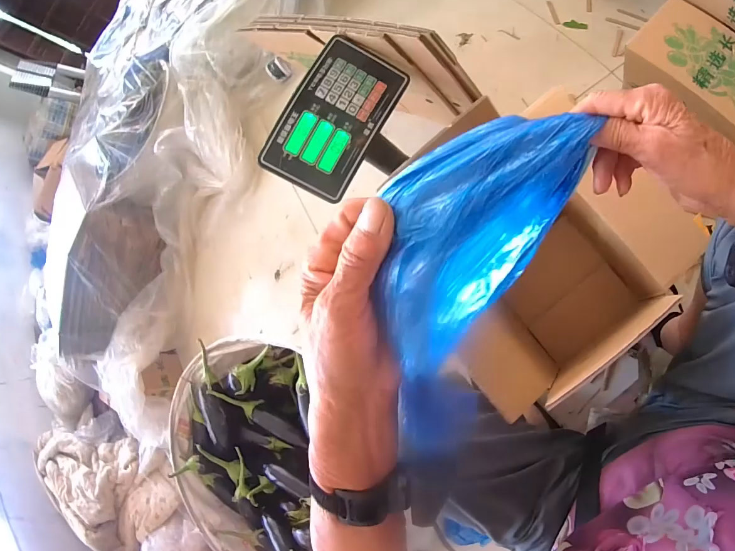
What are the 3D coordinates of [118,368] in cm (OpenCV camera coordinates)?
(-85.1, 30.6, 107.0)

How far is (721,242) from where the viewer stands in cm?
25.5

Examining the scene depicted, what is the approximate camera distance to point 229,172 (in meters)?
1.131

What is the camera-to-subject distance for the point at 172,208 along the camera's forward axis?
120.6 cm

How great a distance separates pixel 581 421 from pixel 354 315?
1.985ft

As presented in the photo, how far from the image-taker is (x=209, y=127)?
1.117 metres

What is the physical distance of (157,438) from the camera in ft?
3.845

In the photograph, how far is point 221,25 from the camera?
1030 millimetres

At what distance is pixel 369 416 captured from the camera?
0.226 m

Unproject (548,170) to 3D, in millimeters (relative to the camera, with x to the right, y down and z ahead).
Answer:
(101, -60, 195)

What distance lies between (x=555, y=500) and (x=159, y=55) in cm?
170.3

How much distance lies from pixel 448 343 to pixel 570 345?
344 millimetres

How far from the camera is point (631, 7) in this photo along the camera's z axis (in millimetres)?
615

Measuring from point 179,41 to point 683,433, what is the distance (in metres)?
1.622

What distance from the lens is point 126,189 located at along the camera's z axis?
122.1 cm

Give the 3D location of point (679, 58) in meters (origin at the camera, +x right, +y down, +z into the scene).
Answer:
(0.510, -0.380, 0.414)
